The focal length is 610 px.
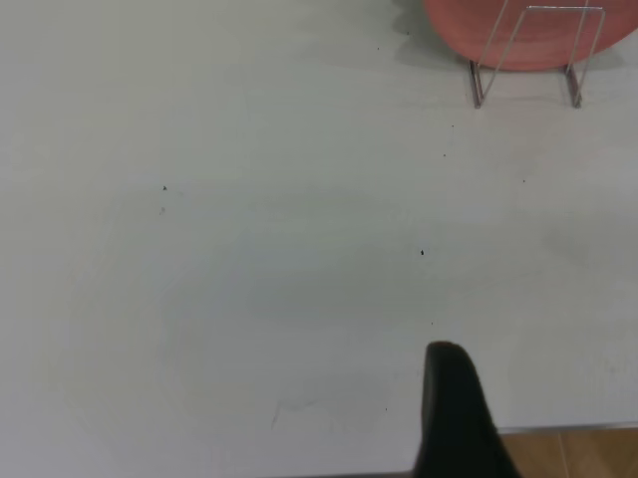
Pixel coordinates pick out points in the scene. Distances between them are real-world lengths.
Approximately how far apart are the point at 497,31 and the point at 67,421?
0.46m

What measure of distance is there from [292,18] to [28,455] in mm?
430

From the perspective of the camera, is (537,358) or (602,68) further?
(602,68)

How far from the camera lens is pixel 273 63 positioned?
56.0cm

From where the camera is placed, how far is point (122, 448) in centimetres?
41.6

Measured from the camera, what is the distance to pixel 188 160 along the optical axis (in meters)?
0.52

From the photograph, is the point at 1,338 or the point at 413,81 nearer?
the point at 1,338

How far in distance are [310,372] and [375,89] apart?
0.26 meters

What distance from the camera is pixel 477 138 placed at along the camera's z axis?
517 millimetres

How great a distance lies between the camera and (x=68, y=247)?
48.3cm

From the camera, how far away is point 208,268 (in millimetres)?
472

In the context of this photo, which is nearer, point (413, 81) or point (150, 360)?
point (150, 360)

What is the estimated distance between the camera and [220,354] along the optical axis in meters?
0.44

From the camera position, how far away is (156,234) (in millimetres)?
486

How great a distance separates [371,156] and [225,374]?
21.4 cm

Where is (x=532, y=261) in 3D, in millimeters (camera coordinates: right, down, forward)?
(157, 12, 466)

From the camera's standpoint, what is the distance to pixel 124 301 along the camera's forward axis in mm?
462

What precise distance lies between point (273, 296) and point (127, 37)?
30.1 centimetres

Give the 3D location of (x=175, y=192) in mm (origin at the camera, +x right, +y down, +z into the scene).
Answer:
(-123, -44, 502)

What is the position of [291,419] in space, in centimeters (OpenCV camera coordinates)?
(-2.4, 12.0, 42.0)

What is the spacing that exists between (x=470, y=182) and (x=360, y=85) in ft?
0.44
